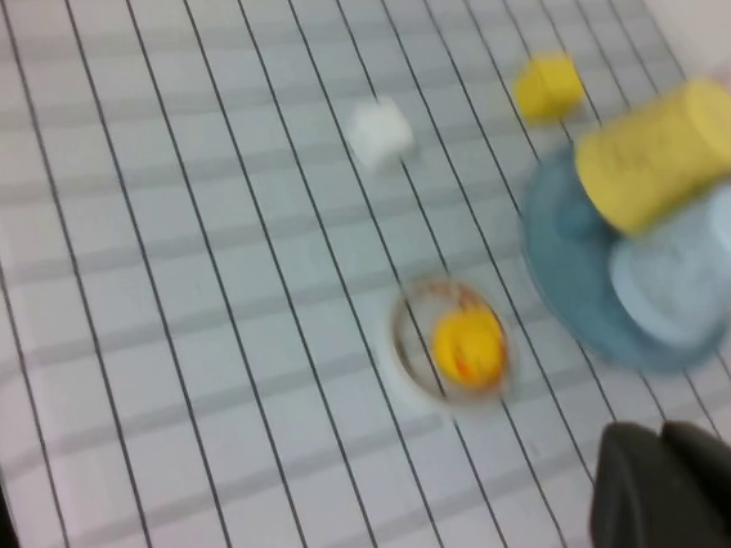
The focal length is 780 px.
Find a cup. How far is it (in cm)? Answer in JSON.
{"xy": [675, 275], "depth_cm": 42.9}
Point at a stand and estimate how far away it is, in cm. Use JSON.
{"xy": [568, 266], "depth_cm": 51.4}
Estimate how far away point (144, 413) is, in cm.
38.9
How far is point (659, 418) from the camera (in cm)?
48.6
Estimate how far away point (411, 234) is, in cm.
48.3
